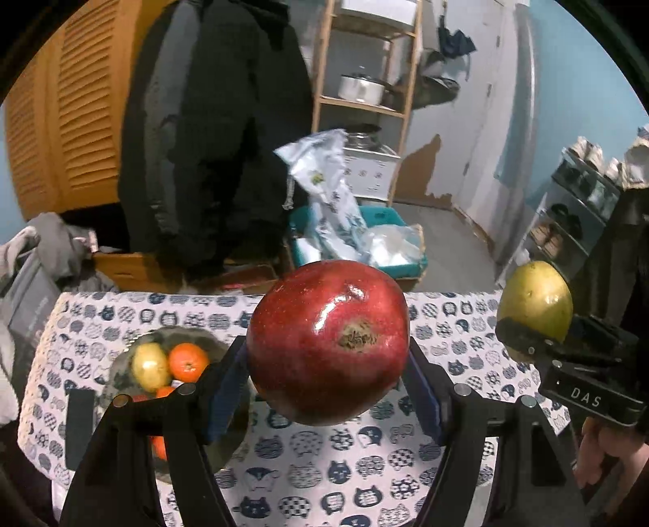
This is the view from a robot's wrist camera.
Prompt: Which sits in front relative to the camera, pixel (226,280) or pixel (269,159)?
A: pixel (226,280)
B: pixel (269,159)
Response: B: pixel (269,159)

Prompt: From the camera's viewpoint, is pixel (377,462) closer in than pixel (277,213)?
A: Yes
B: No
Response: A: Yes

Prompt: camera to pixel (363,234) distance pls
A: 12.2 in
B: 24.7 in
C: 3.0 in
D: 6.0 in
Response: B: 24.7 in

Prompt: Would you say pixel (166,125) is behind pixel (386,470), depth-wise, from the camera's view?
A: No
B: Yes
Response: B: Yes

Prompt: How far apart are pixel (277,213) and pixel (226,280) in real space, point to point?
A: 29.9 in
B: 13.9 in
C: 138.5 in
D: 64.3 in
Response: B: 13.9 in

